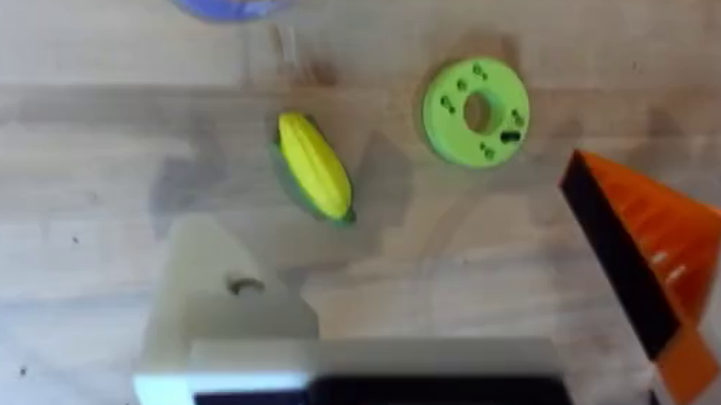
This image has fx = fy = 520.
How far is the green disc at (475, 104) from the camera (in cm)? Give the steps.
Physical span ≈ 8.7 cm
Opposite edges: (475, 59), (475, 167)
Span in pixels = 167 - 59 = 108 px
Depth = focal length × physical span / span in pixels = 520 × 8.7 / 108 = 41.9 cm
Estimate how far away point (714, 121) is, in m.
0.510
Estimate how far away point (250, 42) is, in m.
0.383
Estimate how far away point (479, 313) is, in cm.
42.6
